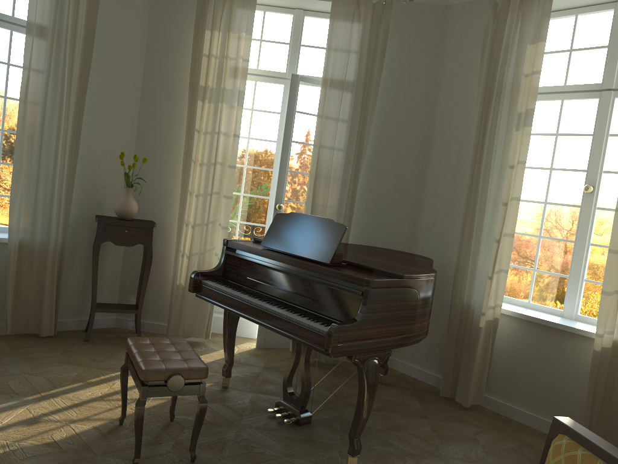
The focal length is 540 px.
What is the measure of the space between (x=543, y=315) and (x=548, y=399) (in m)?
0.65

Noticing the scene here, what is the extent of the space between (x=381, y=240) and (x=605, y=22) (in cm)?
258

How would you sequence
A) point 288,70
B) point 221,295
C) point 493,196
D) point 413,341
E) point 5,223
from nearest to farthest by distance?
point 413,341 → point 221,295 → point 493,196 → point 5,223 → point 288,70

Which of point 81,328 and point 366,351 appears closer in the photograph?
point 366,351

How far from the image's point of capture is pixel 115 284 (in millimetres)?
5316

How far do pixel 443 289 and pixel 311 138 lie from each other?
1.92m

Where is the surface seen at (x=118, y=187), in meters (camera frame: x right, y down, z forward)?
(-1.85, -0.43, 5.20)

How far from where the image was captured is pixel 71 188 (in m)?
4.75

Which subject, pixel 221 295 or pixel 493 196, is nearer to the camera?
pixel 221 295

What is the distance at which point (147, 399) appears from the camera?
3.77 metres

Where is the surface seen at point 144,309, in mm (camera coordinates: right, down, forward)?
(-1643, 769, 5346)

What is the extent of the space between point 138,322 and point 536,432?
352 centimetres

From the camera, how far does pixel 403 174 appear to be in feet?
16.8

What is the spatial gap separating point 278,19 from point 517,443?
438 centimetres

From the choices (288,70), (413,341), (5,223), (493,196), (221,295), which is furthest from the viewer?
(288,70)

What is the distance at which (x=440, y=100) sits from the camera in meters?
5.01

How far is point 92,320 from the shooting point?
4.83 m

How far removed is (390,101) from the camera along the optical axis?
5092 mm

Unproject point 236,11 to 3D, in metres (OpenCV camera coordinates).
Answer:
(-0.67, -2.03, 4.93)

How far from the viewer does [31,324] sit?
472 centimetres

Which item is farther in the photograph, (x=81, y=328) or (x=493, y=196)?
(x=81, y=328)

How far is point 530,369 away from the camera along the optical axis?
4.25 metres

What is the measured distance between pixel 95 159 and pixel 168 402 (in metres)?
2.47
